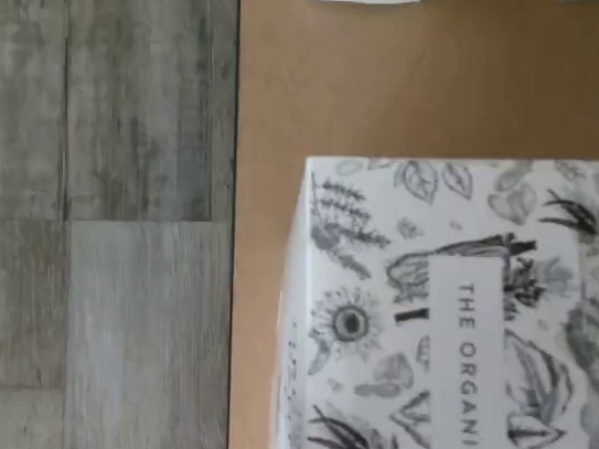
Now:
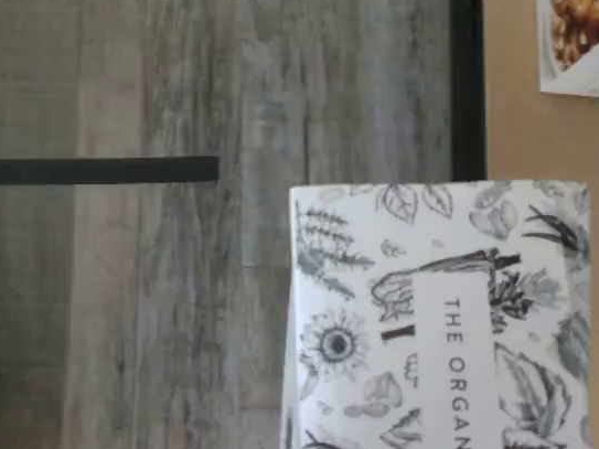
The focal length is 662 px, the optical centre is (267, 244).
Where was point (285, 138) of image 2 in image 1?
[40, 64]
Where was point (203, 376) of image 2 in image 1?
out of view
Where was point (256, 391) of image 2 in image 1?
out of view
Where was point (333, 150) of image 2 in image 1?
[99, 79]
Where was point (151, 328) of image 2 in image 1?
out of view
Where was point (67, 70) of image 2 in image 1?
out of view
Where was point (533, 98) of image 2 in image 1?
[295, 5]
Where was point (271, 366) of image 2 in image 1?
[11, 338]
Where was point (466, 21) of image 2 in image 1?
out of view
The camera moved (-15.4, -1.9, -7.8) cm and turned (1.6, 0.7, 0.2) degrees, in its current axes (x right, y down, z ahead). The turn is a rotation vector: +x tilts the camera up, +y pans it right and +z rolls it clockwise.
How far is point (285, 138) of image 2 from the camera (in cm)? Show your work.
Match in image 1: (40, 64)
Lens distortion: small
Corrected for the turn = (40, 64) rotated by (-1.6, -0.7, -0.2) degrees = (32, 84)
Parallax in x = 32 − 285 = -253 px
Pixels from centre = 32 − 267 = -235 px
Depth = (focal length × move right − pixels from centre × move ahead) / parallax = (662 × (-15.4) − (-235) × (-7.8)) / (-253) = (-10194.8 − 1833) / (-253) = -12027.8 / (-253) = 47.5 cm
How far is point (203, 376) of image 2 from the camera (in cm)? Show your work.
Match in image 1: out of view, so can't triangulate
Depth ≈ 45.6 cm
